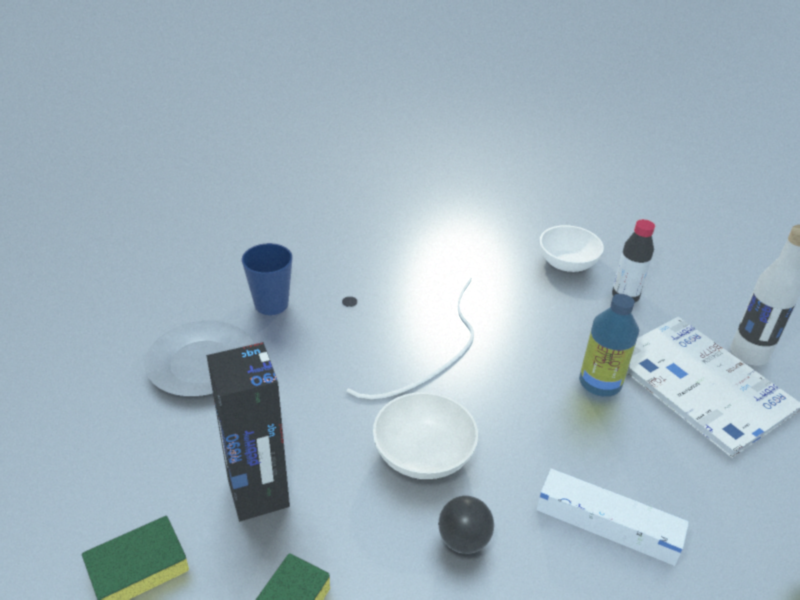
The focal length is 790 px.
Roughly how much farther back than the box seen at x=250, y=429 is the plate seen at x=187, y=353? Report lengths in inches. Round it.
12

Next, the distance between point x=99, y=275 and the bowl seen at x=425, y=435. Report lengths in inches. Round it.
25

Judge whether the bowl seen at x=425, y=435 lies more than 89 in away from the camera. Reply YES or NO.
NO.

Roughly how far is the cup seen at x=268, y=284 from the box seen at x=250, y=429 in the actual scene? Report lengths in inches. Round it.
15

what is distance of the cup seen at x=268, y=284 to the camera
Report lengths in inches. Round it.
48

does point x=718, y=425 exceed 30 in in distance from the camera
Reply YES or NO.
YES.

Measured from the camera, is point x=787, y=399 farther than point x=99, y=275? Reply YES or NO.
NO.

What is the depth value of point x=368, y=402? Report lengths in inches. Round it.
44

